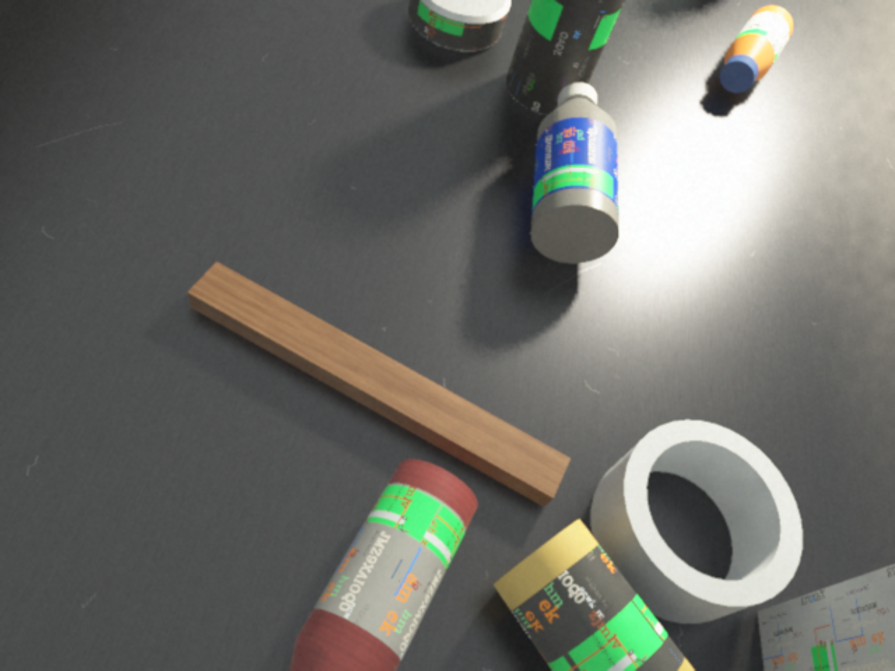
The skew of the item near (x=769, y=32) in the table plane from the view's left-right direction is 57°.
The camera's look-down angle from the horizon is 56°.
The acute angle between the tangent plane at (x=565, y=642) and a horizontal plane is 54°.
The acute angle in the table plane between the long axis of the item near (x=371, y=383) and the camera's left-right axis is 27°.
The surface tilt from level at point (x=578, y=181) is 16°.
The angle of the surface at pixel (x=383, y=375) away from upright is 90°.
